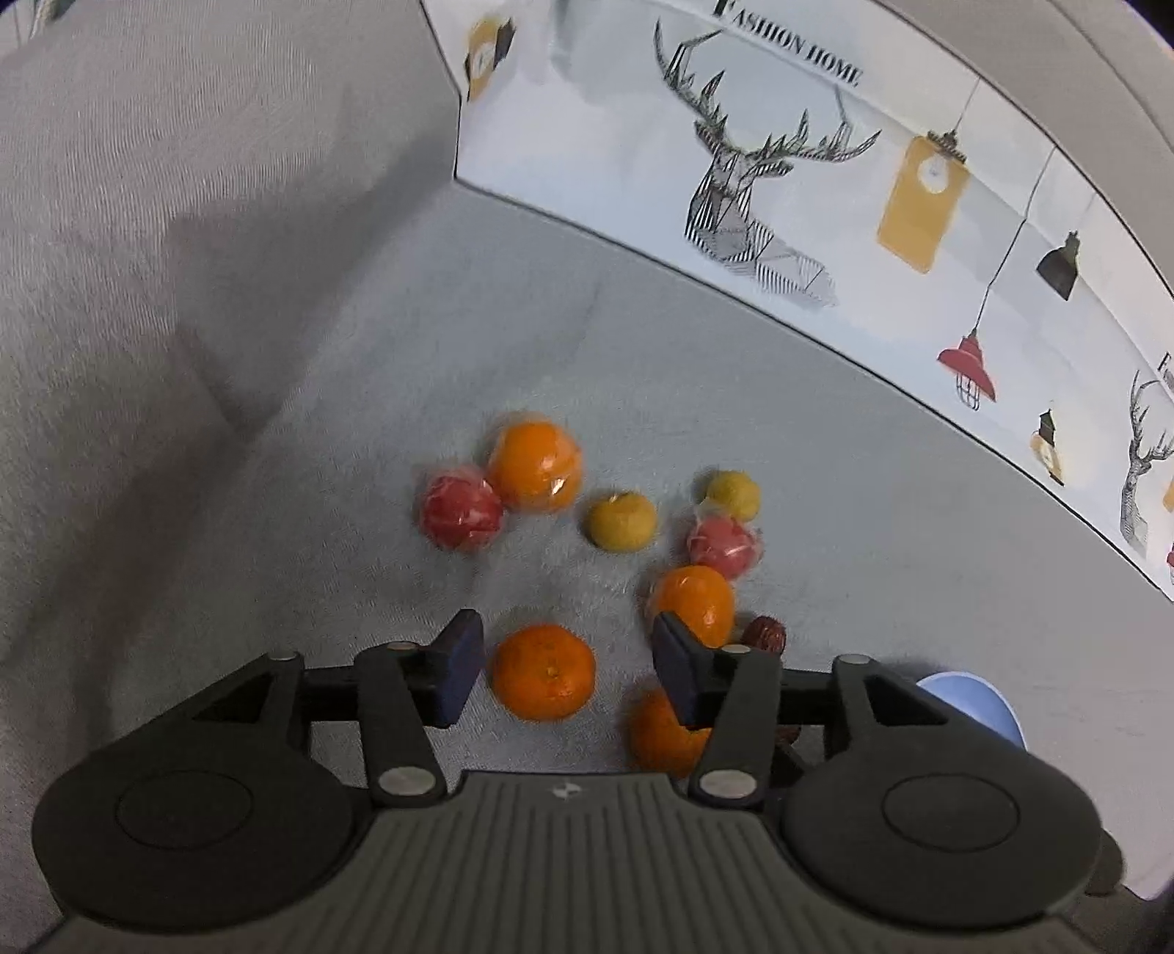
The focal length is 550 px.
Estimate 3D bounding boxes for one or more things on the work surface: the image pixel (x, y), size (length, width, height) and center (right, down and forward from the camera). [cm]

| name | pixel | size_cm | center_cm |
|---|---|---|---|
| red wrapped fruit | [459, 510] | [3.2, 2.8, 2.5] | [-5.1, 1.6, 21.2] |
| small yellow-green fruit | [625, 522] | [2.7, 2.2, 1.9] | [1.4, 2.1, 23.4] |
| red wrapped fruit | [718, 541] | [3.2, 2.4, 2.2] | [6.0, 3.3, 24.2] |

